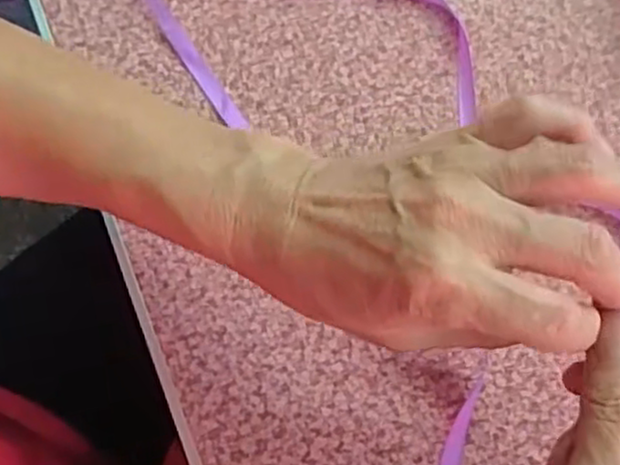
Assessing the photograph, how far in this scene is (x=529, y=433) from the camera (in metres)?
0.320

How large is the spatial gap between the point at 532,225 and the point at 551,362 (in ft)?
0.440

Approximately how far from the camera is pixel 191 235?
281 mm

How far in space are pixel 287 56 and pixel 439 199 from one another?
0.651 feet

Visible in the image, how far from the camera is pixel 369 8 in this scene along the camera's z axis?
1.312ft

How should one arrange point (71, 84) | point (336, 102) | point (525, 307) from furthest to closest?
point (336, 102), point (71, 84), point (525, 307)

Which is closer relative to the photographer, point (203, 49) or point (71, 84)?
point (71, 84)

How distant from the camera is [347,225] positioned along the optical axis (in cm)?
24.7

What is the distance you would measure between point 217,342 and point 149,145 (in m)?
0.111

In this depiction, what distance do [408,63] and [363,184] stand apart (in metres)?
0.157

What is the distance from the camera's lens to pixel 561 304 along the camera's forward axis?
0.710ft

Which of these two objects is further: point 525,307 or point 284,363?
point 284,363

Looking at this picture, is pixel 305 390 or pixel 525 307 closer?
pixel 525 307

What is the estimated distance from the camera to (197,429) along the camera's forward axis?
13.49 inches

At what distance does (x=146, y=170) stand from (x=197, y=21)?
0.161 m

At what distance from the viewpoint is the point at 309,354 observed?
13.63 inches

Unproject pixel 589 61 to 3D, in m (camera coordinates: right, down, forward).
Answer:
(0.156, -0.096, 0.370)

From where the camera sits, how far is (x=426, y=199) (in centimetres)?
23.2

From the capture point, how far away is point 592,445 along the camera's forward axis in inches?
8.87

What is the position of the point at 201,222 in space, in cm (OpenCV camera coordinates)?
(-3.9, -0.4, 27.5)

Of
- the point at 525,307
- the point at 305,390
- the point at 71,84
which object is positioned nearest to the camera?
the point at 525,307

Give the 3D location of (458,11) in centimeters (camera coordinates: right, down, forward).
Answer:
(8.5, -12.7, 39.2)

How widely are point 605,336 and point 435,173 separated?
0.085m
